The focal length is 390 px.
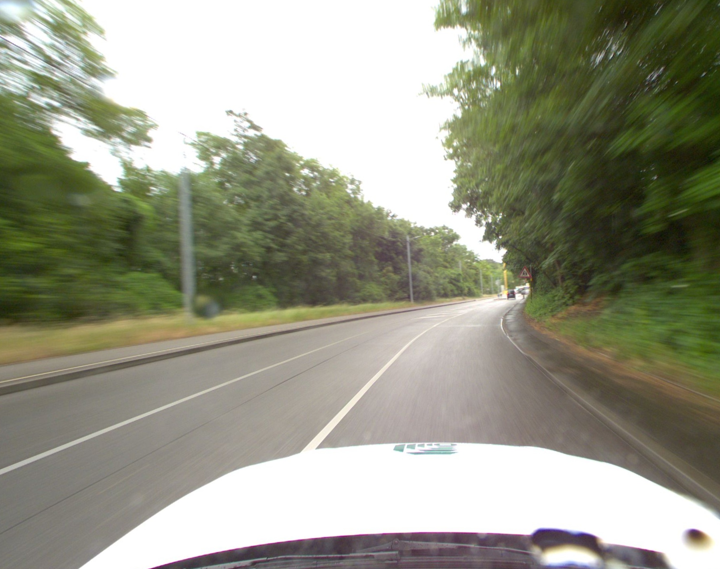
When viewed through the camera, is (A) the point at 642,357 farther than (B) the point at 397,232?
No

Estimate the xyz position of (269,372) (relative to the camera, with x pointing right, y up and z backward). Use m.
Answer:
(-1.78, -1.80, -8.32)

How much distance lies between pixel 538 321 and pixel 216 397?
13.4m

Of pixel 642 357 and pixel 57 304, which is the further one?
pixel 57 304

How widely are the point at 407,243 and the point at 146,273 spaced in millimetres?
35845

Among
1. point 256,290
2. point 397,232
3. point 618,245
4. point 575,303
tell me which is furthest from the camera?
point 397,232

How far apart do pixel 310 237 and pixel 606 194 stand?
28.3 meters

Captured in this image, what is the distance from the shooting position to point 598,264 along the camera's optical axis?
416 inches

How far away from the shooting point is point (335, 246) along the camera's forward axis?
39764 mm

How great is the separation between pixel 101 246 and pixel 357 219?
94.3 feet

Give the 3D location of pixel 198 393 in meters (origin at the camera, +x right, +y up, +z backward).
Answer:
(-2.55, -1.77, -6.76)

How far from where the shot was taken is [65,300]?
15.8 metres

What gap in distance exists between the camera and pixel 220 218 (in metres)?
26.3

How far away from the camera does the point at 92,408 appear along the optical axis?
621 centimetres

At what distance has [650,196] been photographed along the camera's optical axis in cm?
635

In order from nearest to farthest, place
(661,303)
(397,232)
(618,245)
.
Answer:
(661,303) → (618,245) → (397,232)

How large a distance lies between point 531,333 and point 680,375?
854 cm

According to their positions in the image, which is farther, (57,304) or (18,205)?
(57,304)

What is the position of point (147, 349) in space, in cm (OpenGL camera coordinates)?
(-602, -190, -1237)

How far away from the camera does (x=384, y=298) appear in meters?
44.9

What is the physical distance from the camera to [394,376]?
7467 mm

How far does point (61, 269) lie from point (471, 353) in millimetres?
13547

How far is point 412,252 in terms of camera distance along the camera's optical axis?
187ft
